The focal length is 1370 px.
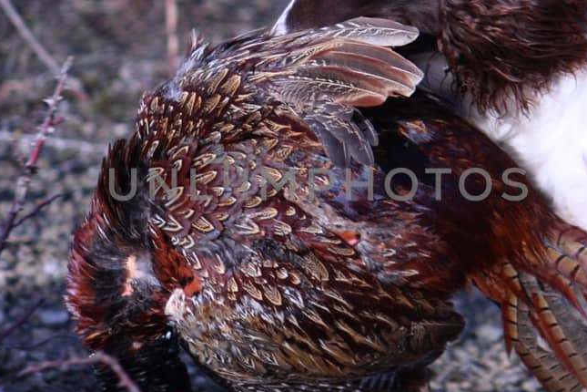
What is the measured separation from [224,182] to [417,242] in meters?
0.40

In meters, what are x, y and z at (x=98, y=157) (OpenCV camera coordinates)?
(-0.63, -0.13, 4.43)

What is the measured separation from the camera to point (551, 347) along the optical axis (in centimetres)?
288

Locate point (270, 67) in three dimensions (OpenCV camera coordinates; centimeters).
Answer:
(-5, -25, 272)

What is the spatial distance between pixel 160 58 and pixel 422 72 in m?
2.57

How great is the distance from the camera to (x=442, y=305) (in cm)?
278

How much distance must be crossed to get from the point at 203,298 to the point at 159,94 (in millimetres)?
462

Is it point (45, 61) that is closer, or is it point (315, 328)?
point (315, 328)

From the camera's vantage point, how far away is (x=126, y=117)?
15.5 feet

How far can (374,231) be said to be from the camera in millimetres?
2647

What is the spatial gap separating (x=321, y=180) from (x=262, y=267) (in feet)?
0.67

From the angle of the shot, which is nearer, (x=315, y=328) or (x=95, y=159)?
(x=315, y=328)

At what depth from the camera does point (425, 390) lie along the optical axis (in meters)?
3.04

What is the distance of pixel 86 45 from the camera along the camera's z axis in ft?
17.0

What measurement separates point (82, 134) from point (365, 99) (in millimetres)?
2176

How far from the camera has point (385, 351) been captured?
2.75 metres

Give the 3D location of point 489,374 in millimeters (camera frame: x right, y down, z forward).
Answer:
(530, 481, 3695)

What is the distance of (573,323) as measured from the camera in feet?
9.30

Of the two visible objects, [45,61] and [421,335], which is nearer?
[421,335]

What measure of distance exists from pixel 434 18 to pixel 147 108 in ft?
2.06

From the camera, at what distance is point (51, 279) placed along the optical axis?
3830 mm
